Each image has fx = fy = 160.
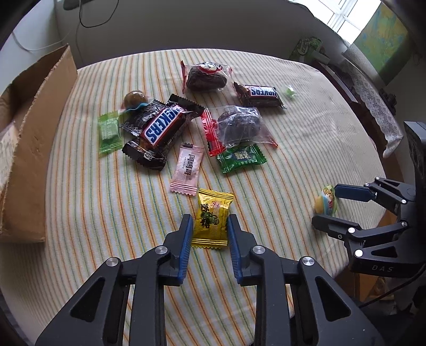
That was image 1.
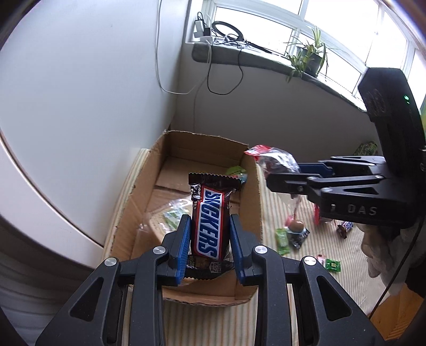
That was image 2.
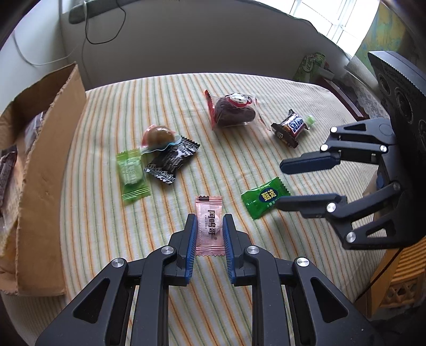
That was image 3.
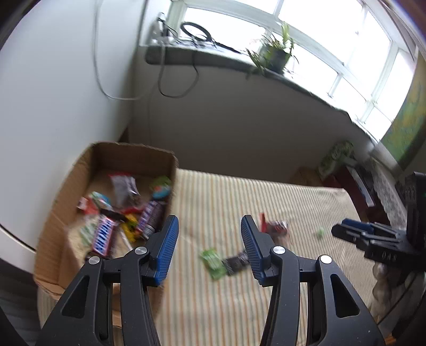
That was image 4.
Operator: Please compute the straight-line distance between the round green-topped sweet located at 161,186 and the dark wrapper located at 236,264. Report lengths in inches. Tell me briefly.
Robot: roughly 6.7 inches
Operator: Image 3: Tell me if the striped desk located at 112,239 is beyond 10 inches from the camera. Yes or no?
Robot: no
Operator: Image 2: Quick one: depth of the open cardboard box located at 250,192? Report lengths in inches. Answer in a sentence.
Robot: The camera is 10.1 inches from the open cardboard box located at 250,192.
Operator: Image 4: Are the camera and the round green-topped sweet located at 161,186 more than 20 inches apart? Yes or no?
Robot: no
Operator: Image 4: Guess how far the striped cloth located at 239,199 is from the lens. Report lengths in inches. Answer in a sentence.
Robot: I'd estimate 12.4 inches.
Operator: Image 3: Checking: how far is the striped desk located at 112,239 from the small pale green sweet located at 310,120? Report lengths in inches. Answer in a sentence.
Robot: That's roughly 11.7 inches.
